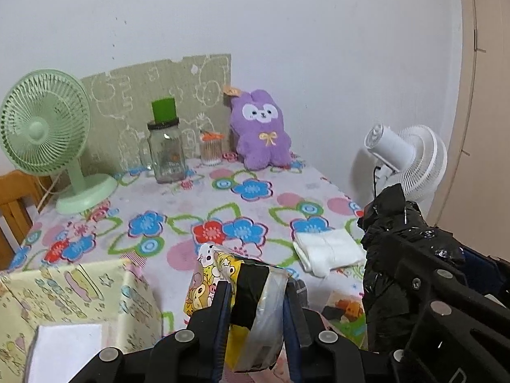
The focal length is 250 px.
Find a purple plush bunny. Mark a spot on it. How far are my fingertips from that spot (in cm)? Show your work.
Where the fingertips would meet: at (252, 289), depth: about 13.1 cm
Purple plush bunny: at (261, 129), depth: about 56.4 cm
Ahead = object depth - fingertip depth = 56.4 - 13.1 = 43.3 cm
Right of the fingertips: about 2.0 cm
Down from the fingertips: about -25.8 cm
Distance = sqrt(ahead^2 + right^2 + down^2) = sqrt(43.3^2 + 2.0^2 + (-25.8)^2) = 50.4 cm
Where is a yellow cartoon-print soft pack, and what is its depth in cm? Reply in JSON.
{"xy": [247, 302], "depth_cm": 10.7}
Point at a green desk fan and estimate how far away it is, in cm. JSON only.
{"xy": [47, 131], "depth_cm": 31.4}
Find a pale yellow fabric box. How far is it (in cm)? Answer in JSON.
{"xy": [59, 314], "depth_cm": 21.4}
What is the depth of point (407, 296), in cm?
9.6
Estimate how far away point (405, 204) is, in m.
0.125
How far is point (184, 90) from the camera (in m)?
0.566
